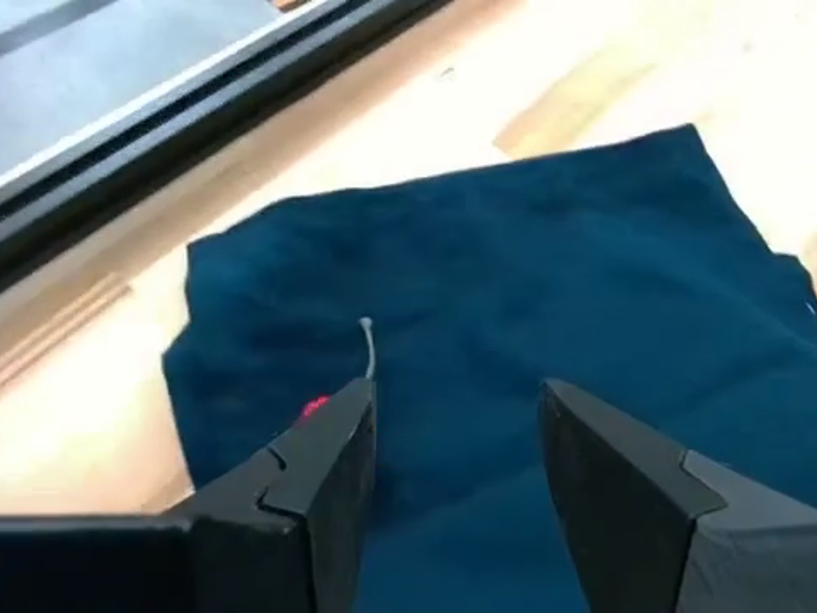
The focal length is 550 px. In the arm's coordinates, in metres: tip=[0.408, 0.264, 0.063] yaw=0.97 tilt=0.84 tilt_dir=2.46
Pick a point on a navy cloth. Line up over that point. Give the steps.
Navy cloth: pixel (574, 266)
Spot straight below the gripper: (433, 475)
Gap right in the image ≈ 0.055 m
Gap up in the image ≈ 0.076 m
Image right, in the arm's axes = (cos(yaw), sin(yaw)) = (cos(0.97), sin(0.97)) = (0.565, 0.825)
Image up, in the arm's axes = (-sin(yaw), cos(yaw)) = (-0.825, 0.565)
Move = gap right × image right + gap up × image up = 0.055 × (0.565, 0.825) + 0.076 × (-0.825, 0.565) = (-0.032, 0.088) m
Target = tip + move = (0.408, 0.264) + (-0.032, 0.088) = (0.376, 0.352) m
Length of the move = √((-0.032)² + 0.088²) = 0.094 m
Already lined up (within 0.02 m)? 0.094 ≥ 0.02, so no
